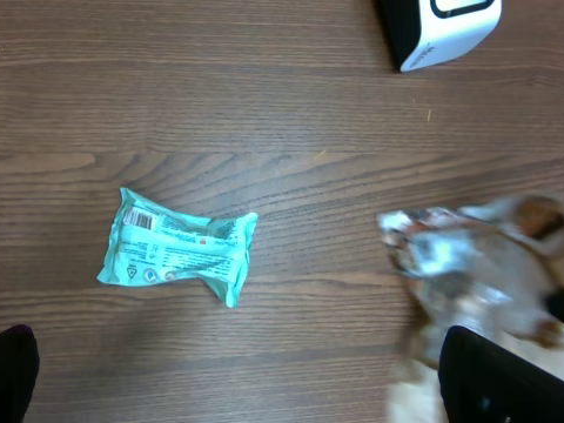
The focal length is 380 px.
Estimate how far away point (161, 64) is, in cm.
36.7
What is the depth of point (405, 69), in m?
0.401
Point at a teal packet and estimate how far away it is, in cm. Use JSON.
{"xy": [169, 246], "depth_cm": 32.7}
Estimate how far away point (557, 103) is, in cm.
43.7
